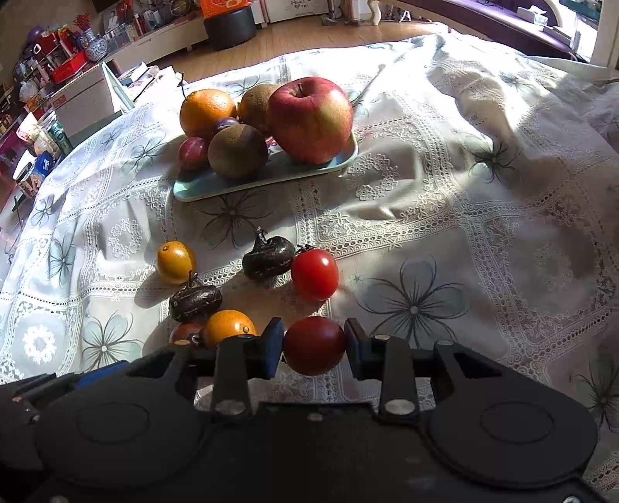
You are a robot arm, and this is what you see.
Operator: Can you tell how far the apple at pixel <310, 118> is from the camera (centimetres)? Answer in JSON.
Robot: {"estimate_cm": 21.0}
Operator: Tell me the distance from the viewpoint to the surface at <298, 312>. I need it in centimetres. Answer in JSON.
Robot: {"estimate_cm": 21.2}
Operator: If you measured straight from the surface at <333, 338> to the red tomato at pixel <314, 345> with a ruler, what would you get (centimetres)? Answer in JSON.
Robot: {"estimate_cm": 0.9}
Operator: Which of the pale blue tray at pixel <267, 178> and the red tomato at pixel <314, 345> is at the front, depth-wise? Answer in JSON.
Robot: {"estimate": "red tomato"}
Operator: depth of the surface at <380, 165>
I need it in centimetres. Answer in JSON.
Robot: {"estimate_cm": 25.1}
